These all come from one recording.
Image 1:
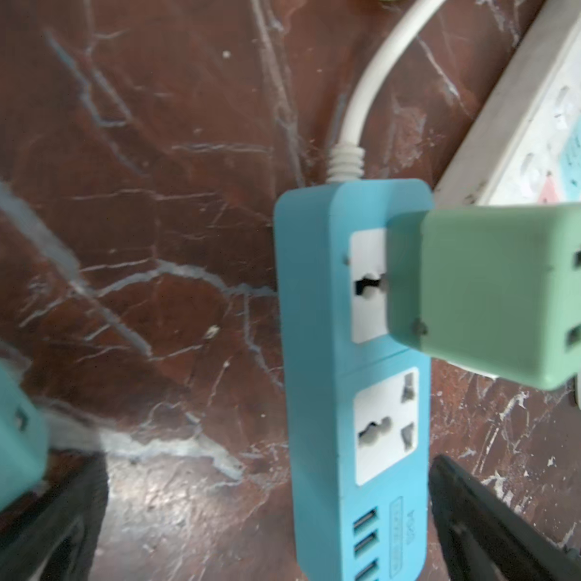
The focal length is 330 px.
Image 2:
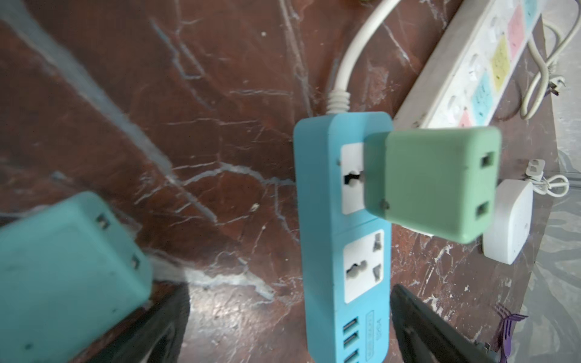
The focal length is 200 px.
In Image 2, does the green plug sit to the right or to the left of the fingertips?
right
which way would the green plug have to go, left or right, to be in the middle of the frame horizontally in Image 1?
left
